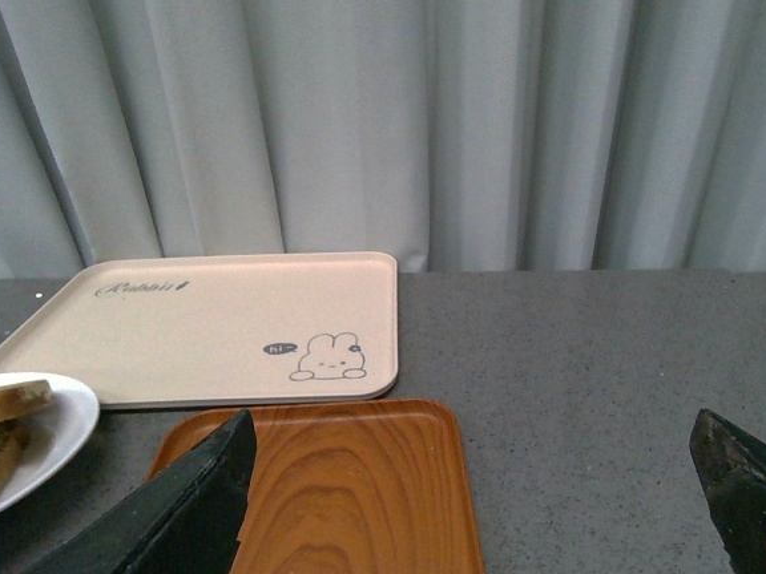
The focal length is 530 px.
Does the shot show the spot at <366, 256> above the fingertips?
Yes
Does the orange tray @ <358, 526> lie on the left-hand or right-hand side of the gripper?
left
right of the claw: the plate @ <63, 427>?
No
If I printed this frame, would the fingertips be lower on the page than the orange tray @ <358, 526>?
No
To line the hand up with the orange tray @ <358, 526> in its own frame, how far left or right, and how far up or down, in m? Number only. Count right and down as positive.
-0.048, 0.227
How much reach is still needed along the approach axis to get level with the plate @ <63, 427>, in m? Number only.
0.228
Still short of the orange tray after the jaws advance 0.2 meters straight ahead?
No
